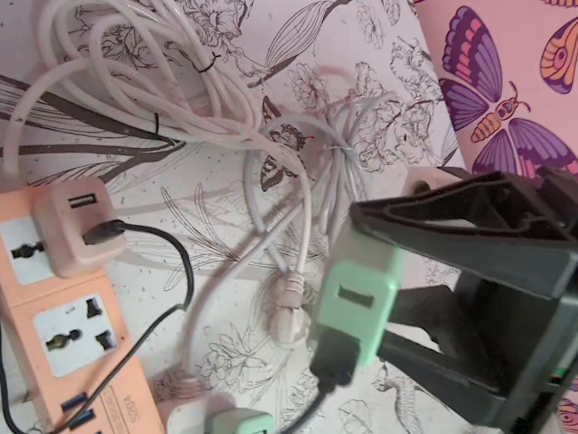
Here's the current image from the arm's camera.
Between the point at (x=232, y=14) and the point at (x=60, y=332), the one more in the foreground is the point at (x=60, y=332).
Between the point at (x=238, y=338) and the point at (x=85, y=364), the one more in the foreground is the point at (x=85, y=364).
Between the point at (x=520, y=221) and the point at (x=100, y=147), the one more in the foreground is the point at (x=520, y=221).
Looking through the camera, the point at (x=144, y=358) is about 30.6 centimetres away.
The actual distance between the point at (x=85, y=364) and the point at (x=232, y=14) is close to 31.2 centimetres.
Measured point to point, the point at (x=238, y=338) and the point at (x=100, y=147) are 16.5 centimetres apart.
